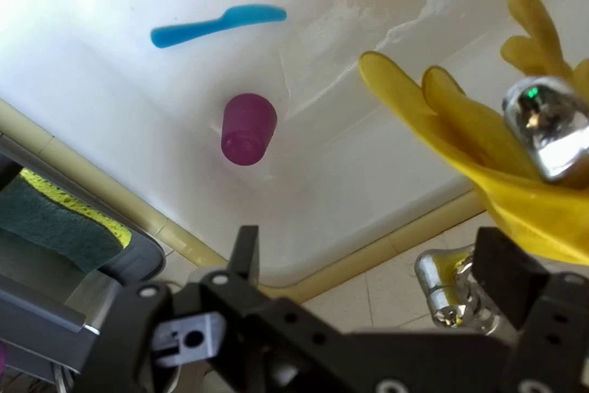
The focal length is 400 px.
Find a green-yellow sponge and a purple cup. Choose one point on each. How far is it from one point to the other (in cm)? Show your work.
Green-yellow sponge: at (58, 218), depth ≈ 37.8 cm
Purple cup: at (248, 128), depth ≈ 50.9 cm
Gap across the image ≈ 19.8 cm
Depth gap = 50.9 - 37.8 = 13.1 cm
Total distance = sqrt(gap across the image^2 + depth gap^2) = sqrt(19.8^2 + 13.1^2) = 23.7 cm
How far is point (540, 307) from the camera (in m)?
0.096
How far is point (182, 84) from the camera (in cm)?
55.1
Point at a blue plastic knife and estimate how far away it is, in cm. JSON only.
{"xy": [218, 24], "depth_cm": 50.1}
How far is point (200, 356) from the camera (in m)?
0.117
